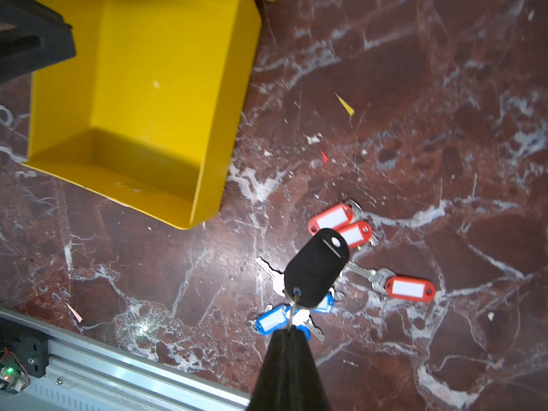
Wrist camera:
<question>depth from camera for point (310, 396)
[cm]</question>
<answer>Approx. 6.1 centimetres.</answer>
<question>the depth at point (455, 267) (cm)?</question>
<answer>Approx. 22.1 centimetres.</answer>
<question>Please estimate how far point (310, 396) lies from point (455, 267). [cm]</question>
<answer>Approx. 23.6 centimetres.</answer>
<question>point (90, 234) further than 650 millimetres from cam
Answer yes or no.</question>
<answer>No.</answer>
